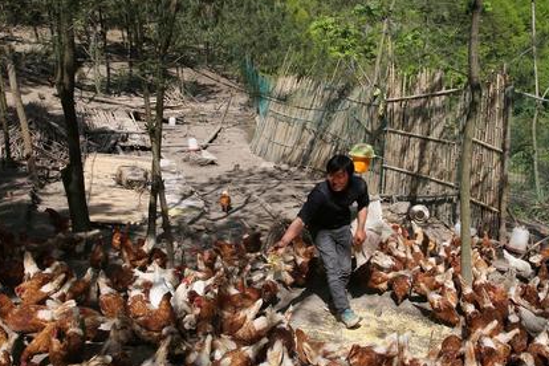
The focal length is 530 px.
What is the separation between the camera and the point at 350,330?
4807 millimetres

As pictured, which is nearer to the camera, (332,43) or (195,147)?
(332,43)

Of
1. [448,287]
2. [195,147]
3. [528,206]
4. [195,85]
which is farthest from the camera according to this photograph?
[195,85]

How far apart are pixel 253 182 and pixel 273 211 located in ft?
7.23

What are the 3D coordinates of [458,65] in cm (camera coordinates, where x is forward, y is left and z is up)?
(1494, -532, 340)

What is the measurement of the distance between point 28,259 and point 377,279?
314cm

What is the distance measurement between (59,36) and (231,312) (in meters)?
2.98

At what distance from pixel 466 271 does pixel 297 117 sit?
7.73 meters

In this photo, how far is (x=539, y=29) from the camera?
74.5ft

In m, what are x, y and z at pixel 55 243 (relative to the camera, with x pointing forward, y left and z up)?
(5.20, 2.03, -0.56)

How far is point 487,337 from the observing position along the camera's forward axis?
381cm

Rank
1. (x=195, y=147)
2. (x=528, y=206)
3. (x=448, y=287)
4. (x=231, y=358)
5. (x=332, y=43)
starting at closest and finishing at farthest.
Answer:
(x=231, y=358) < (x=448, y=287) < (x=528, y=206) < (x=332, y=43) < (x=195, y=147)

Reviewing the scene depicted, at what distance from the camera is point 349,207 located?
475cm

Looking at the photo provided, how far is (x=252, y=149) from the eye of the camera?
46.0 ft

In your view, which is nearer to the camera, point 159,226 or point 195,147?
point 159,226

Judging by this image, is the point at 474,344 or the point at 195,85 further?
the point at 195,85

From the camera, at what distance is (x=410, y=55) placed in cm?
1356

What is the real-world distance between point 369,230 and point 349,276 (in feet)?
2.81

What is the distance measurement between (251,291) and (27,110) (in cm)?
952

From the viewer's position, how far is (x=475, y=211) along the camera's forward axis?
7.16 meters

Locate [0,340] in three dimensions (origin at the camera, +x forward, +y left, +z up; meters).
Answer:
(3.31, 1.59, -0.92)

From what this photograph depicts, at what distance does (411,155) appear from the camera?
27.1 ft

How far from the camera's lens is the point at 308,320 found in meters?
4.95
